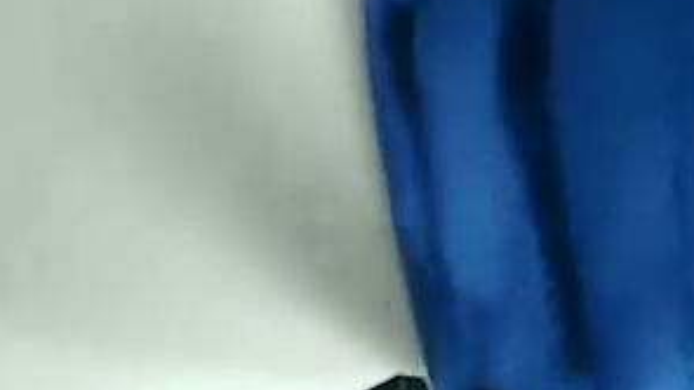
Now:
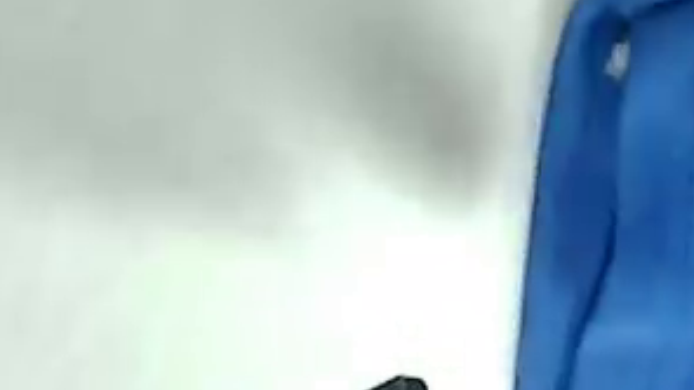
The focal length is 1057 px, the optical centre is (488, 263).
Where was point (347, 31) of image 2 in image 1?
[133, 88]
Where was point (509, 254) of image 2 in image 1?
[381, 287]
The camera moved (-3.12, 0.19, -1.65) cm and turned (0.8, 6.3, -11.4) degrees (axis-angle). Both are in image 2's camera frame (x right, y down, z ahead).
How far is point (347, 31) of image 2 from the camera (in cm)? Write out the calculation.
Same point in image 1: (133, 88)
Lens distortion: small
Without the rotation = (133, 88) rotated by (-0.8, -6.3, 11.4) degrees = (43, 15)
Disparity in x = 43 - 347 = -304 px
Pixels from centre = 43 - 488 = -445 px
Depth = (focal length × move right - pixels from centre × move ahead) / disparity = (1057 × (-3.12) - (-445) × (-1.65)) / (-304) = (-3297.84 - 734.25) / (-304) = -4032.09 / (-304) = 13.3 cm
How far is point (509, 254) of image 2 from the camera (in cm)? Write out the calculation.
Same point in image 1: (381, 287)
Lens distortion: small
Without the rotation = (381, 287) rotated by (-0.8, -6.3, 11.4) degrees = (258, 269)
Disparity in x = 258 - 509 = -251 px
Pixels from centre = 258 - 488 = -230 px
Depth = (focal length × move right - pixels from centre × move ahead) / disparity = (1057 × (-3.12) - (-230) × (-1.65)) / (-251) = (-3297.84 - 379.5) / (-251) = -3677.34 / (-251) = 14.7 cm
